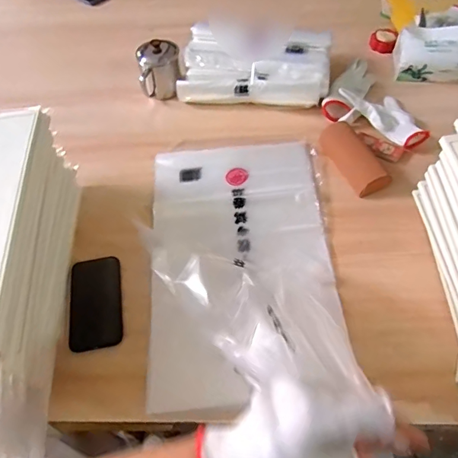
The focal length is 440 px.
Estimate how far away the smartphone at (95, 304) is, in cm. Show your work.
Edges: (95, 258), (95, 349)
True span across the view ≈ 14.2 cm
Apparent span = 349 - 258 = 91 px
Distance = focal length · true span / apparent span = 440 · 14.2 / 91 = 68.7 cm
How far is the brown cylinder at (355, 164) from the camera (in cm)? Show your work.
Edges: (327, 126), (379, 190)
True span across the view ≈ 15.2 cm
Apparent span = √((379 - 327)² + (190 - 126)²) = 82 px
Distance = focal length · true span / apparent span = 440 · 15.2 / 82 = 81.6 cm
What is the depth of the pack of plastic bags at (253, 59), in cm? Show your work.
Edges: (183, 61), (329, 67)
True span across the view ≈ 30.9 cm
Apparent span = √((329 - 183)² + (67 - 61)²) = 146 px
Distance = focal length · true span / apparent span = 440 · 30.9 / 146 = 93.1 cm
